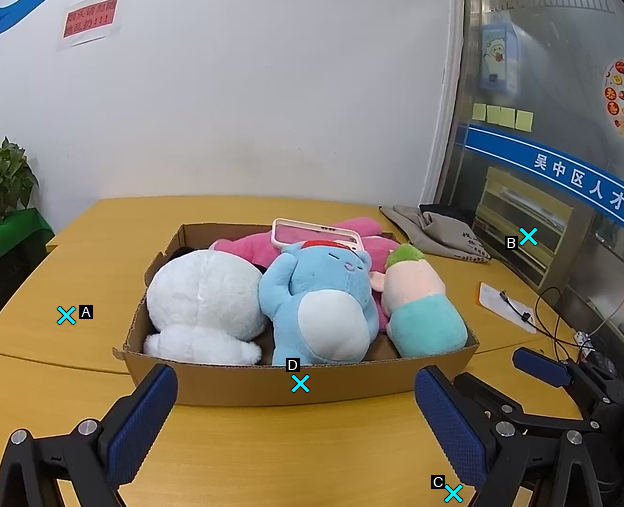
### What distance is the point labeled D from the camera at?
0.284 m

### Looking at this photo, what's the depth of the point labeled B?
0.776 m

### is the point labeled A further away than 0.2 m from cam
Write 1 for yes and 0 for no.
1

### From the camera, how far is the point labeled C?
0.211 m

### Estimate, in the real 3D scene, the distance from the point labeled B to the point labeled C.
0.875 m

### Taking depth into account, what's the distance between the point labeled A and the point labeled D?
0.420 m

